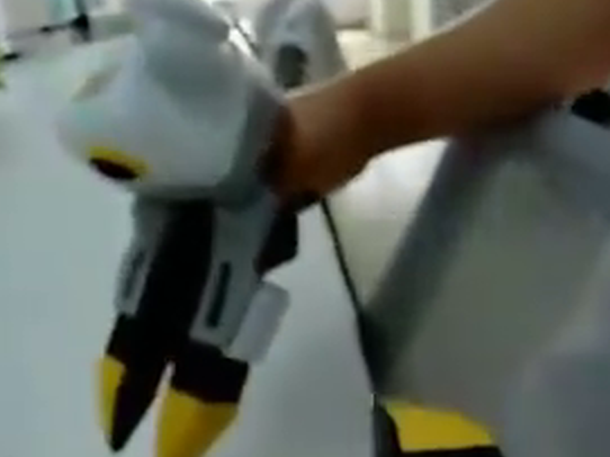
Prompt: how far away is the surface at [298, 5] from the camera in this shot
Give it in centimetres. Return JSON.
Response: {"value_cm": 98.4}

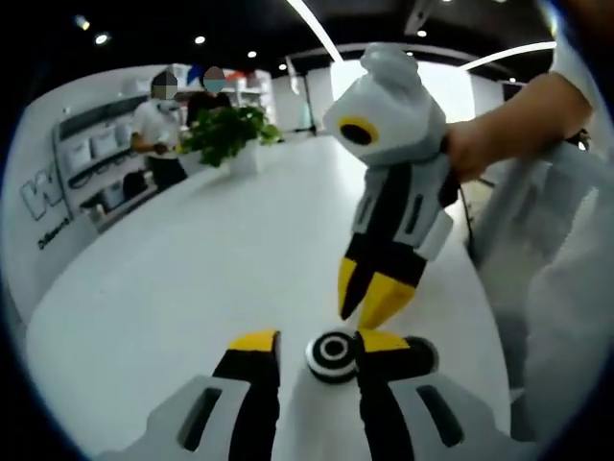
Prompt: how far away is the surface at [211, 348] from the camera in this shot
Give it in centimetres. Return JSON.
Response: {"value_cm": 15.1}

